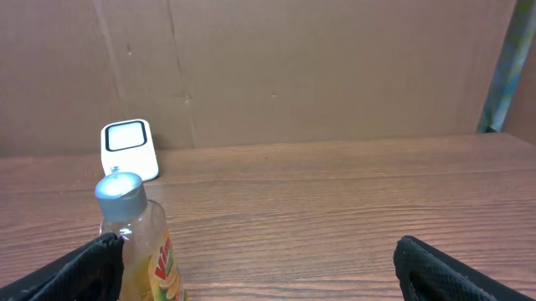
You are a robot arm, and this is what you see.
TCP lateral offset to the bottle - 9 centimetres left
depth reading for the bottle - 19 centimetres
